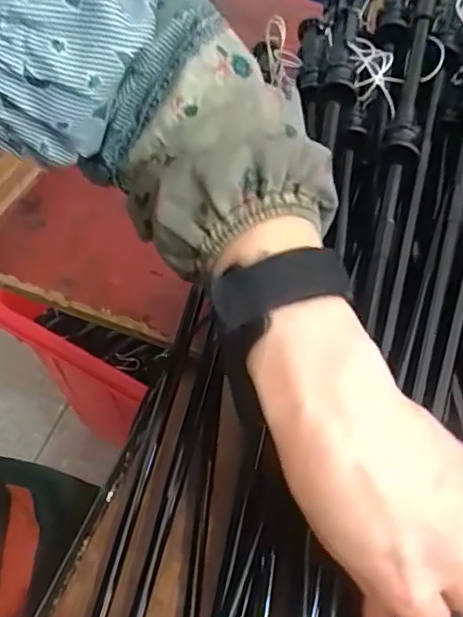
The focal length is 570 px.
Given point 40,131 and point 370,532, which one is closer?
point 370,532

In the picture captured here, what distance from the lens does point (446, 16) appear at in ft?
1.492

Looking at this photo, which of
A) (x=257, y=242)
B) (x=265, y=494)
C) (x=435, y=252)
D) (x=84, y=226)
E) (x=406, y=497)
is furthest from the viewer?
(x=84, y=226)

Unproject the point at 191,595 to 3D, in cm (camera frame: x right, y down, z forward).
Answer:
(-2.3, 16.3, 30.9)

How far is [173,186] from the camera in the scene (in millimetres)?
245

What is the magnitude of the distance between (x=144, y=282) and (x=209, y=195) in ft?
0.733

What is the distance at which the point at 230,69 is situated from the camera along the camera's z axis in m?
0.260

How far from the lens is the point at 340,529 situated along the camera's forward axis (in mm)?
218

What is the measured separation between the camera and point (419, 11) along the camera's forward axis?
1.506 ft

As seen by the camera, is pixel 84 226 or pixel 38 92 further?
pixel 84 226

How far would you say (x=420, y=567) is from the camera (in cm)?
20.6

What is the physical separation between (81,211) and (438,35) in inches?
12.03

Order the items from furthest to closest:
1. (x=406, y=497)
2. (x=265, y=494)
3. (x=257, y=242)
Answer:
(x=265, y=494) > (x=257, y=242) > (x=406, y=497)

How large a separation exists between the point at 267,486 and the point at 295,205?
0.157 metres

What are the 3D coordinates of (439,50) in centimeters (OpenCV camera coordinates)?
(15.5, -19.0, 44.6)

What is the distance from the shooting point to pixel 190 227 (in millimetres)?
250

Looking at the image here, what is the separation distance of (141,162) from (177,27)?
0.186 feet

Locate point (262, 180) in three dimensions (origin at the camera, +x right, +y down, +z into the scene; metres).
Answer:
(0.013, -0.051, 0.240)

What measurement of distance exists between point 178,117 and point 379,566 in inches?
7.95

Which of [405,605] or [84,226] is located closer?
[405,605]

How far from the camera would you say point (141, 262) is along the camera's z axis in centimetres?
44.5

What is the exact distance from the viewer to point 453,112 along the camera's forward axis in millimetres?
433
